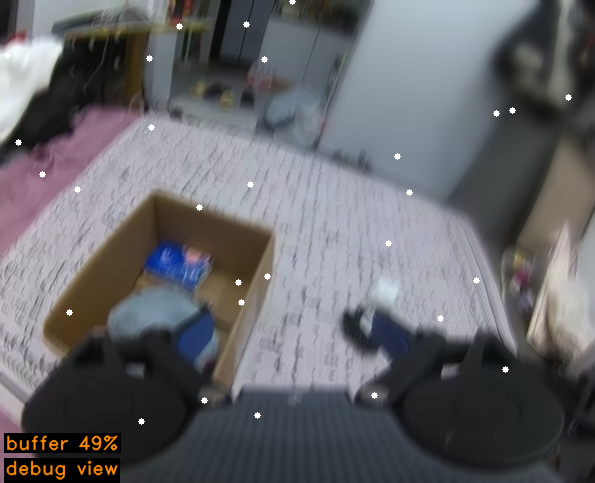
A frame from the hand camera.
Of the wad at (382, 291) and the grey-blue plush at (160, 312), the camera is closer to the grey-blue plush.
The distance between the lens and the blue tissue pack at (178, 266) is 30.1 centimeters.
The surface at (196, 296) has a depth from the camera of 28.7 centimeters.
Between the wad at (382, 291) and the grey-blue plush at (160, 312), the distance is 29.8 centimeters.
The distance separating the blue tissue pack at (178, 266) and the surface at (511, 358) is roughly 31.4 centimeters.
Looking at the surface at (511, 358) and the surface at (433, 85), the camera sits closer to the surface at (511, 358).
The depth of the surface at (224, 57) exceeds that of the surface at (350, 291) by 223.2 centimeters.
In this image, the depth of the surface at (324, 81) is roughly 227.6 centimeters.
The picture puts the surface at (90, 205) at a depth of 36.4 centimeters.
